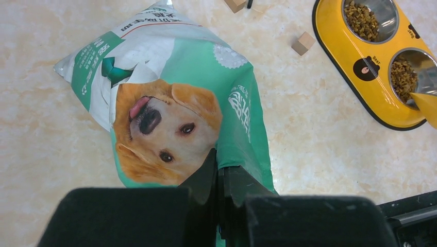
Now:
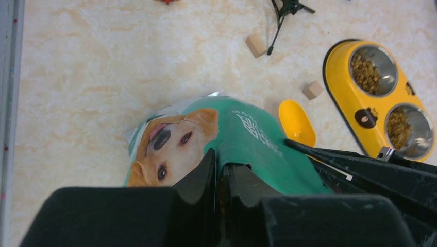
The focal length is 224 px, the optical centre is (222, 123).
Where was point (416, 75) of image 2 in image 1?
[418, 19]
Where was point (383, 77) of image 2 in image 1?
[381, 24]
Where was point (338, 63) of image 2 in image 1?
[329, 10]
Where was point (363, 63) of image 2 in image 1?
[357, 9]
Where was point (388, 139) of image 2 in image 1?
[393, 91]
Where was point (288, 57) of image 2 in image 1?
[271, 9]
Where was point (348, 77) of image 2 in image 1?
[342, 24]
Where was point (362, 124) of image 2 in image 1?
[362, 76]
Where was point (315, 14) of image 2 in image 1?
out of view
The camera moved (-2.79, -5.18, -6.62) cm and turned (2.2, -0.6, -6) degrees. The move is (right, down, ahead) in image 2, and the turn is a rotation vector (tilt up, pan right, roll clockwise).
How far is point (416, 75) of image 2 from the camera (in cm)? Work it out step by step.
Same point in image 1: (418, 19)
Lens distortion: small
With the camera's turn undone = (418, 19) rotated by (-2.2, 0.6, 6) degrees = (428, 49)
Shift in y = 49 - 75 = -26 px
Pixels from centre = 49 - 123 = -74 px
Depth = (focal length * move down - pixels from centre * move ahead) / shift = (224 * (-5.18) - (-74) * (-6.62)) / (-26) = (-1160.32 - 489.88) / (-26) = -1650.2 / (-26) = 63.5 cm
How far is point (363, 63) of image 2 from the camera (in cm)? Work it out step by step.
Same point in image 1: (357, 9)
Lens distortion: small
With the camera's turn undone = (357, 9) rotated by (-2.2, 0.6, 6) degrees = (368, 33)
Shift in y = 33 - 63 = -30 px
Pixels from centre = 33 - 123 = -90 px
Depth = (focal length * move down - pixels from centre * move ahead) / shift = (224 * (-5.18) - (-90) * (-6.62)) / (-30) = (-1160.32 - 595.8) / (-30) = -1756.12 / (-30) = 58.5 cm
